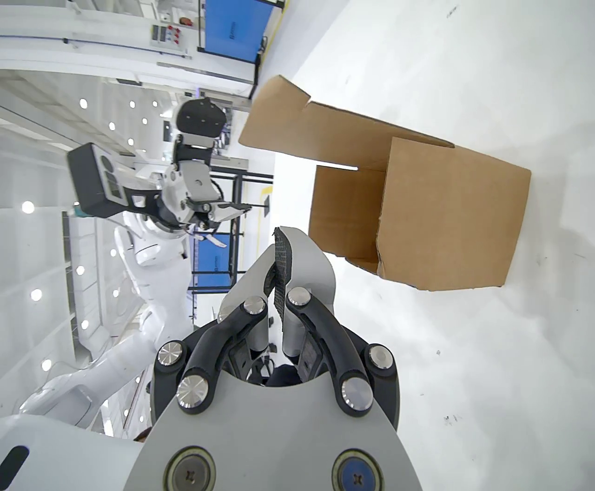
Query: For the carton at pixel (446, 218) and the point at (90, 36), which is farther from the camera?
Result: The point at (90, 36).
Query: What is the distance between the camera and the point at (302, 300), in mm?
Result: About 80 millimeters.
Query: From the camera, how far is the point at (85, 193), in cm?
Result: About 20.4 centimeters.
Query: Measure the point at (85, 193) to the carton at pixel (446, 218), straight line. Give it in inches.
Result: About 11.5 inches.
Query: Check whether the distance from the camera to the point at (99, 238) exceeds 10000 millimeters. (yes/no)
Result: No.
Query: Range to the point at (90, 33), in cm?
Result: About 279.3 centimeters.
